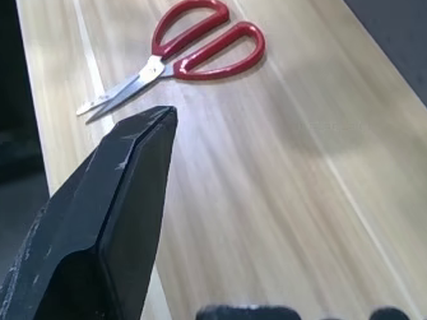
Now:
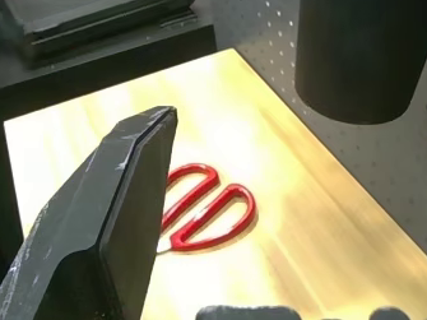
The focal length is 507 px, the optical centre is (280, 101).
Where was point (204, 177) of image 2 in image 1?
[213, 13]
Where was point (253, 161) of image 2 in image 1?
[266, 4]
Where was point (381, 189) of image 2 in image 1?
[397, 46]
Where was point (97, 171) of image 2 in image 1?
on the gripper
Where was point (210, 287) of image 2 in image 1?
[211, 117]
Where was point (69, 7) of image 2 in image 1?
out of view
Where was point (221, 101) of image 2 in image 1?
out of view
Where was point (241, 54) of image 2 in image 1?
out of view
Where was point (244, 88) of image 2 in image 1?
out of view
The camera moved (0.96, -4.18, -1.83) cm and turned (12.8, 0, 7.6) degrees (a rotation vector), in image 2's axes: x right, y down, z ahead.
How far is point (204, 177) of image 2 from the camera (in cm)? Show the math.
Match in image 1: (213, 13)
Lens distortion: small
Without the rotation = (213, 13) rotated by (-12.8, 0, -7.6) degrees = (210, 136)
Parallax in y = 136 - 177 = -41 px
Pixels from centre = 136 - 101 = 35 px
Depth = (focal length * move down - pixels from centre * move ahead) / parallax = (507 * (-4.18) - 35 * (-1.83)) / (-41) = (-2119.26 - (-64.05)) / (-41) = -2055.21 / (-41) = 50.1 cm
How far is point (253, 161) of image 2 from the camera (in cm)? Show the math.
Match in image 1: (266, 4)
Lens distortion: small
Without the rotation = (266, 4) rotated by (-12.8, 0, -7.6) degrees = (261, 121)
Parallax in y = 121 - 161 = -40 px
Pixels from centre = 121 - 101 = 20 px
Depth = (focal length * move down - pixels from centre * move ahead) / parallax = (507 * (-4.18) - 20 * (-1.83)) / (-40) = (-2119.26 - (-36.6)) / (-40) = -2082.66 / (-40) = 52.1 cm
